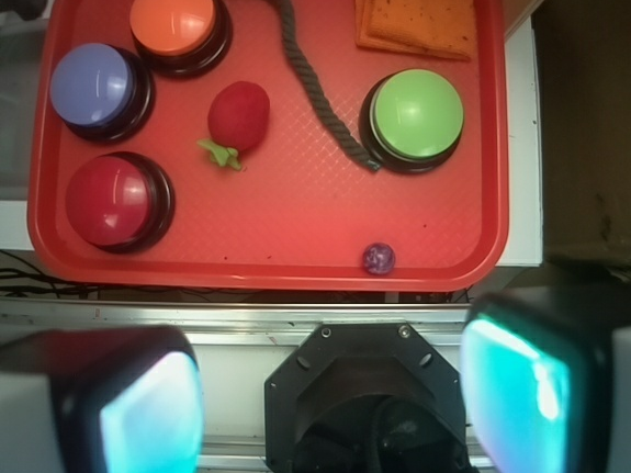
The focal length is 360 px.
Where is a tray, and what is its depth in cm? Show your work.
Location: (291, 221)
Endpoints: (37, 116), (505, 124)
Apparent size = sqrt((505 - 37)^2 + (124 - 116)^2) = 468 px
Physical size: about 40.0 cm
Depth = focal length * physical size / apparent size = 360 * 40.0 / 468 = 30.8 cm
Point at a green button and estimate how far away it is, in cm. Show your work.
Location: (418, 108)
Endpoints: (371, 114), (462, 114)
Apparent size = 462 - 371 = 91 px
Physical size: about 7.1 cm
Depth = focal length * physical size / apparent size = 360 * 7.1 / 91 = 28.1 cm
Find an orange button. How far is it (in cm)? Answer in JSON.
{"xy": [171, 17], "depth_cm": 27.8}
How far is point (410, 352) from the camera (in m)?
0.27
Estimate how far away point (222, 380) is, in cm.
28.6
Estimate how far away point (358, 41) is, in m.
0.30
